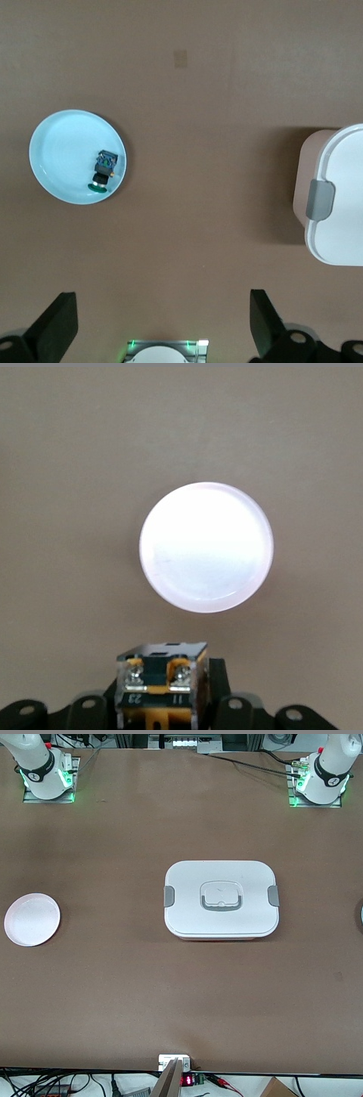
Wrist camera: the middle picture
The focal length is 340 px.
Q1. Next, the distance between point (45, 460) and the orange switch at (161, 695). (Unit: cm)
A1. 46.2 cm

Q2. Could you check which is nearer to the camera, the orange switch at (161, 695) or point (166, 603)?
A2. the orange switch at (161, 695)

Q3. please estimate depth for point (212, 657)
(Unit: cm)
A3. 51.3 cm

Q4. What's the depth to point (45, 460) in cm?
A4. 49.5 cm

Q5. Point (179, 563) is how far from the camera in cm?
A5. 49.3 cm

